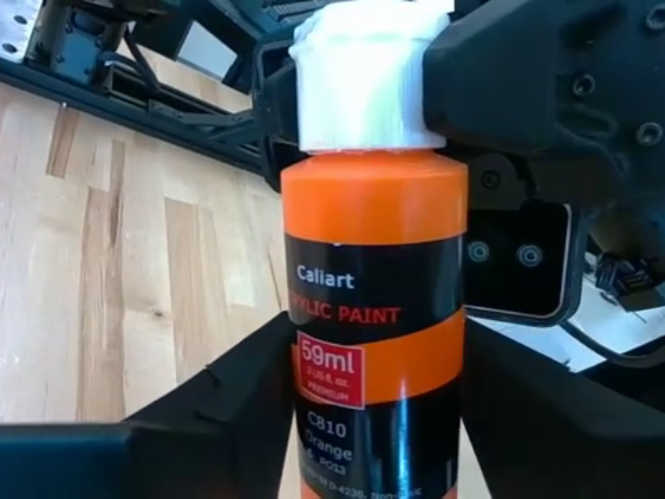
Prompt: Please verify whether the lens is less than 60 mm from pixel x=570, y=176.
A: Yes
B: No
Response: B

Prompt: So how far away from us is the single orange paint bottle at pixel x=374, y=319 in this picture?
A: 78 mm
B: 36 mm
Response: A

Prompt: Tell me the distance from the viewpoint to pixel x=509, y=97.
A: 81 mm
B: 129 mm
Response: A

